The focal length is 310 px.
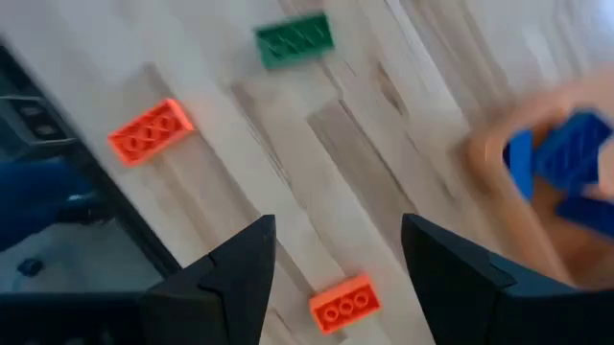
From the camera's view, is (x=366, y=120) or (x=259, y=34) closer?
(x=259, y=34)

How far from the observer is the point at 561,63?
300 mm

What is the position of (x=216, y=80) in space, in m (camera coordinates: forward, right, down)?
(0.284, -0.088, -0.084)

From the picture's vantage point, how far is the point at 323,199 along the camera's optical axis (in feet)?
0.995

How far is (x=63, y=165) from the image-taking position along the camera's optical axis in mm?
274

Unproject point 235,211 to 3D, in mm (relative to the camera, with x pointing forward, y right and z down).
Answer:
(300, -75, 37)

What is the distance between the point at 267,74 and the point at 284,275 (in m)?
0.196

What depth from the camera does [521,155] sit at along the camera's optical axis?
0.279m

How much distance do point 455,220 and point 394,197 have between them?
6.8 cm

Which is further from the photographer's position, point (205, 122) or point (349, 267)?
point (349, 267)

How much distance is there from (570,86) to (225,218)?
0.361m

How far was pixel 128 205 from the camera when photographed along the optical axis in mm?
295

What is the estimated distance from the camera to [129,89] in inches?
11.04

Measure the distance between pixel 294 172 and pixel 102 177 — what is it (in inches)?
7.09

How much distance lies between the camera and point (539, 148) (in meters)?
0.287

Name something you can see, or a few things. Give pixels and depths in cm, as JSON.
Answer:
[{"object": "green block", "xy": [295, 41], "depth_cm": 26.4}, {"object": "red block", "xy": [344, 304], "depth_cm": 30.7}]

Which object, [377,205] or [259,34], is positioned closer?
[259,34]

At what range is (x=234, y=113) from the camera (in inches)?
11.35
